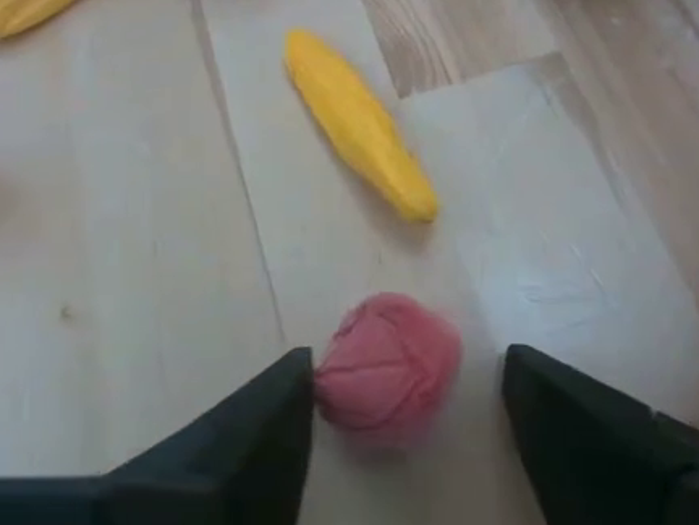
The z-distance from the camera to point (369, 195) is 0.128 meters.
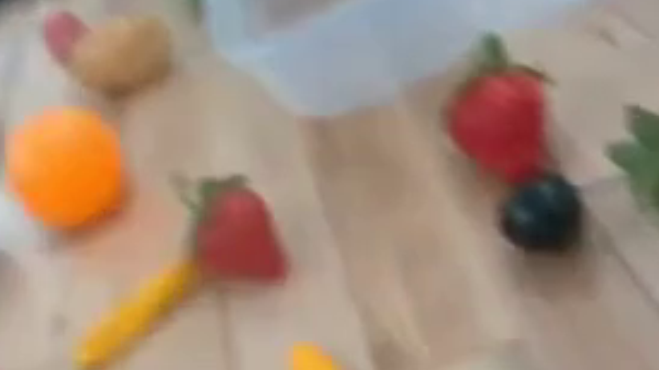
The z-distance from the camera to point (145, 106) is 0.422 meters.
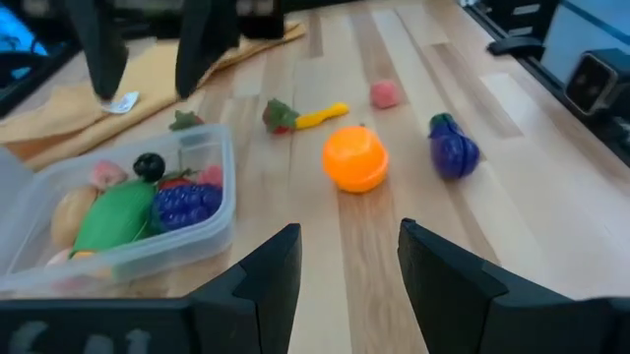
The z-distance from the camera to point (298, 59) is 0.470 meters.
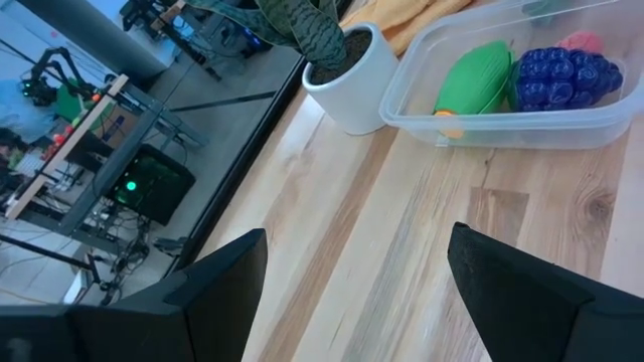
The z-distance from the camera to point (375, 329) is 0.237 meters.
